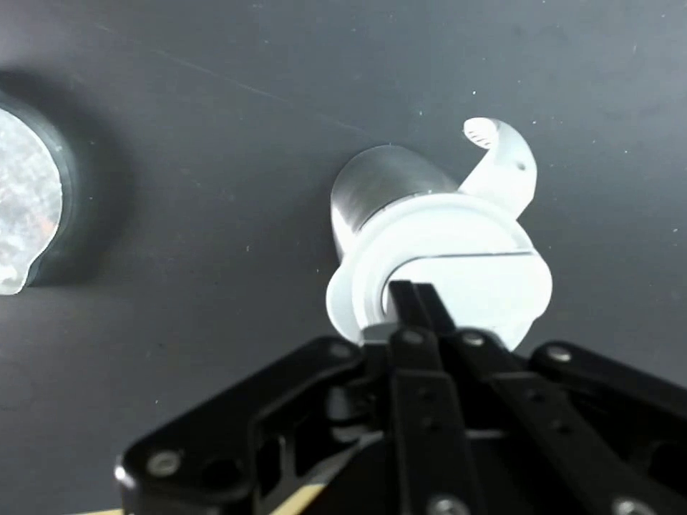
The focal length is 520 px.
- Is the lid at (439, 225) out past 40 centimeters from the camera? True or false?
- false
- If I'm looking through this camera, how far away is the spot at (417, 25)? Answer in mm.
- 420 millimeters
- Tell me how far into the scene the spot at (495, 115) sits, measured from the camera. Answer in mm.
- 441 millimeters
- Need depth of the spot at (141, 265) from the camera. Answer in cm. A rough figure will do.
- 47 centimeters
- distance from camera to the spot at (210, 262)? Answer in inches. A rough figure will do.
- 19 inches
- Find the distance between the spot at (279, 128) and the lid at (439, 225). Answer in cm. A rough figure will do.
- 27 centimeters
